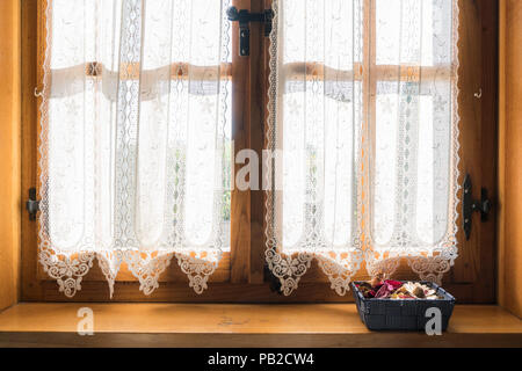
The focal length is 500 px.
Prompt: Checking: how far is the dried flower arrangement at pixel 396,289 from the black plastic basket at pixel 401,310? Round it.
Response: 5 cm

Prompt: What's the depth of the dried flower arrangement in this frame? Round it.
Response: 95 cm

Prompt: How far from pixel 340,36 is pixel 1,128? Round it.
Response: 71 cm

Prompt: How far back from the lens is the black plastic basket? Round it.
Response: 91 cm

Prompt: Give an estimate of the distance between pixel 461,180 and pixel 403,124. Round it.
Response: 19 cm

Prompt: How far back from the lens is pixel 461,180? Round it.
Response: 104 cm

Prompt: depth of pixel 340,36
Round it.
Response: 99 cm

